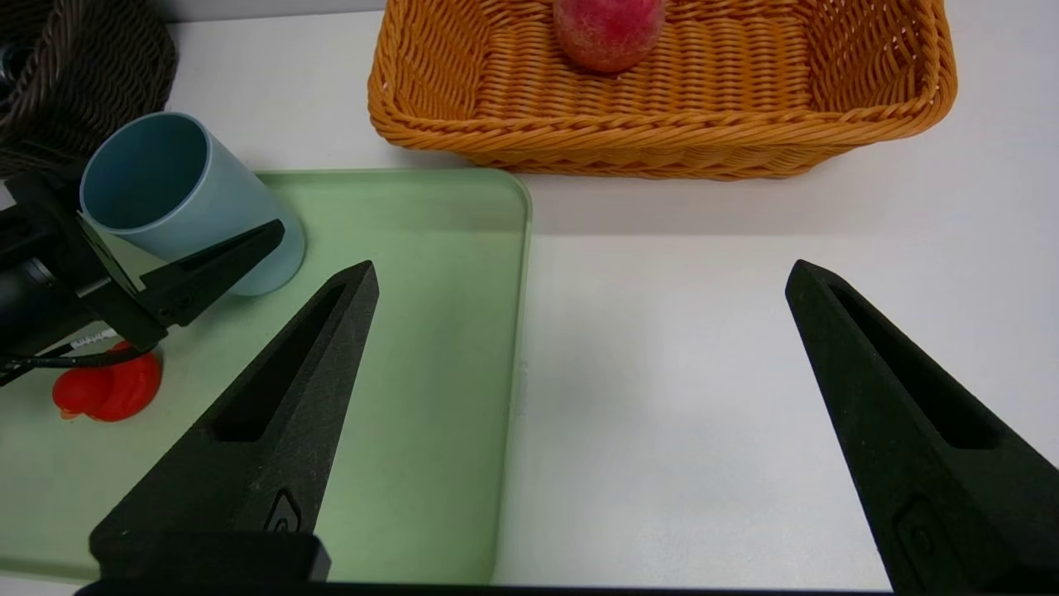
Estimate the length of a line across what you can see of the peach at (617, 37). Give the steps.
Physical size ≈ 6.5 cm
Edge pixels: (556, 37), (658, 37)
Apparent size = 658 − 556 = 102 px
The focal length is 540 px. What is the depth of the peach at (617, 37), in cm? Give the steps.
Distance = focal length × physical size ÷ apparent size = 540 × 6.5 ÷ 102 = 34.4 cm
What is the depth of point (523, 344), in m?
0.326
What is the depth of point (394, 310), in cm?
34.3
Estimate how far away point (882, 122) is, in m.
0.251
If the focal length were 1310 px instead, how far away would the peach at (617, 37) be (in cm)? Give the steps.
Distance = focal length × physical size ÷ apparent size = 1310 × 6.5 ÷ 102 = 83.5 cm
